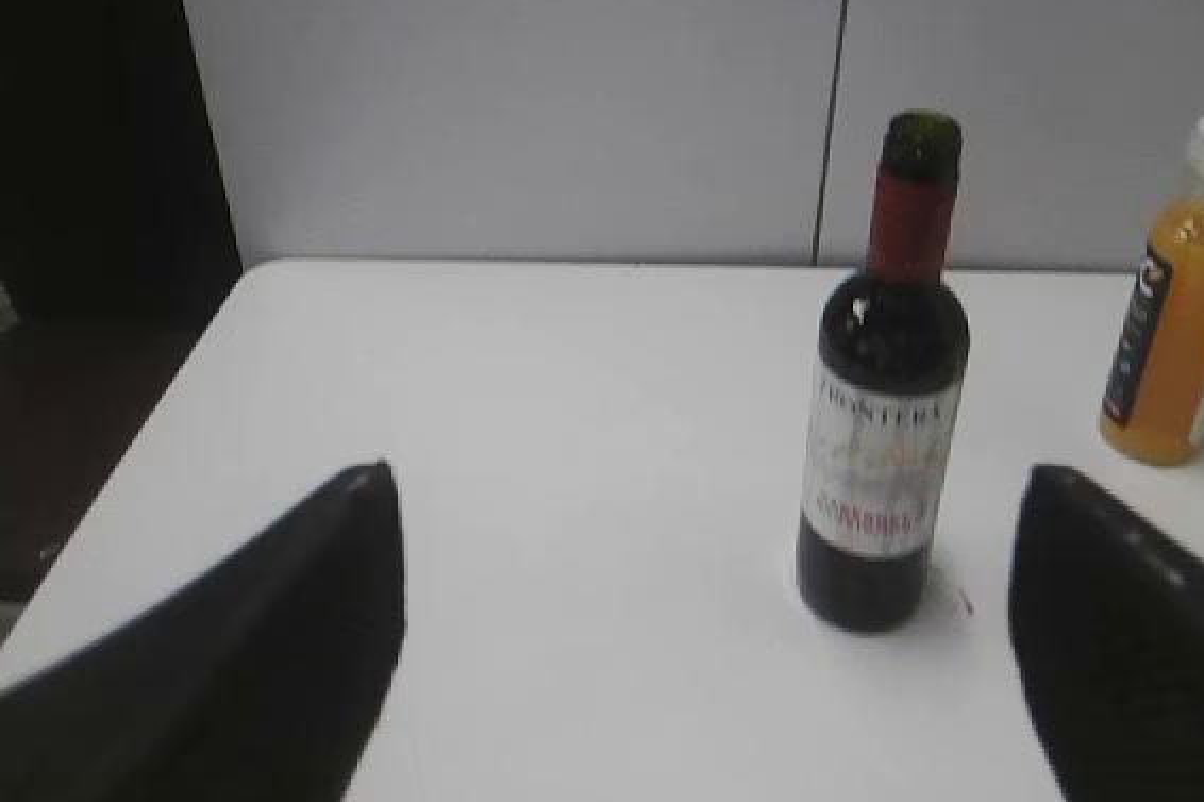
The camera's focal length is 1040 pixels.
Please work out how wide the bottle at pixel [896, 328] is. 5.6 centimeters
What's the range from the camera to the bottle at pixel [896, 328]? 40.6 centimeters
